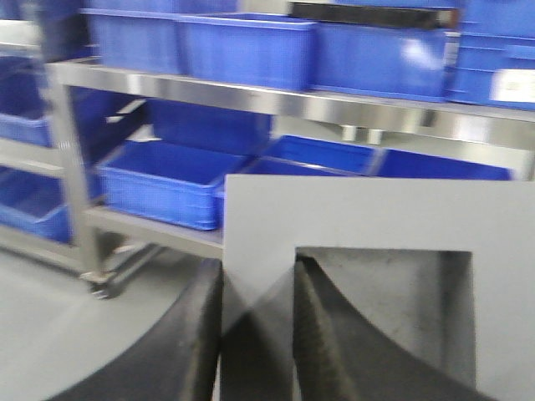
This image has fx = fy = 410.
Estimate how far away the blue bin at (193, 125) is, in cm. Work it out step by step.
Actual size: about 48.5 cm
Edges: (152, 120), (269, 137)
Size in pixels = sqrt((269 - 152)^2 + (137 - 120)^2) = 118 px
Depth = focal length * actual size / size in pixels = 410 * 48.5 / 118 = 168.5 cm
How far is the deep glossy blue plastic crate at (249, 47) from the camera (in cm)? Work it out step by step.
Actual size: about 34.8 cm
Edges: (185, 40), (312, 55)
Size in pixels = sqrt((312 - 185)^2 + (55 - 40)^2) = 128 px
Depth = focal length * actual size / size in pixels = 410 * 34.8 / 128 = 111.5 cm
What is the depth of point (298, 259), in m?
0.134
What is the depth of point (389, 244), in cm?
11.3
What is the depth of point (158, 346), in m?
0.075
